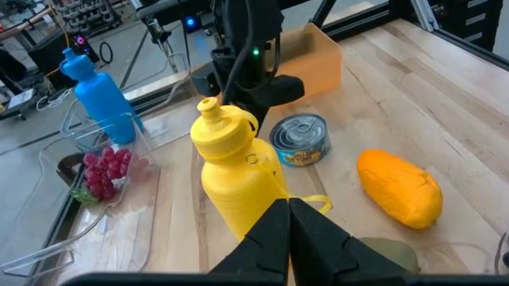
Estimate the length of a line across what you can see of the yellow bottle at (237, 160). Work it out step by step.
Physical span ≈ 6.6 cm
Opposite edges: (202, 181), (267, 143)
Apparent span = √((267 − 202)² + (181 − 143)²) = 75 px
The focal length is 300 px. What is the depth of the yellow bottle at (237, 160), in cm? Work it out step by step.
Depth = focal length × physical span ÷ apparent span = 300 × 6.6 ÷ 75 = 26.4 cm
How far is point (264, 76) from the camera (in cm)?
40.4
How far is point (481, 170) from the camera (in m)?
0.338
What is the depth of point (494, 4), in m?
0.680
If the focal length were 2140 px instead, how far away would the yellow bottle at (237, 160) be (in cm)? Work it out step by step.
Depth = focal length × physical span ÷ apparent span = 2140 × 6.6 ÷ 75 = 188.3 cm
